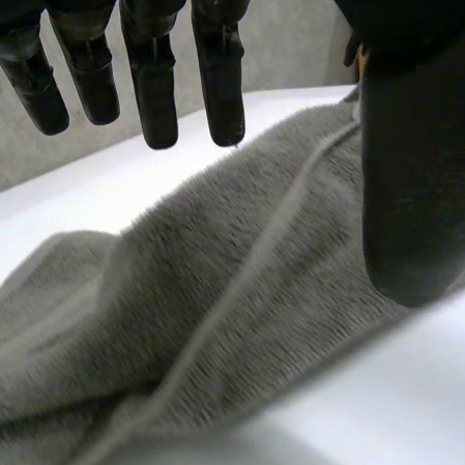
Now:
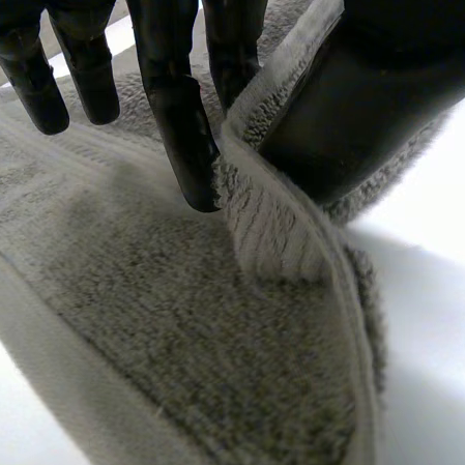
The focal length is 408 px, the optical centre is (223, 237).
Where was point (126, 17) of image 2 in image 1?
[93, 155]
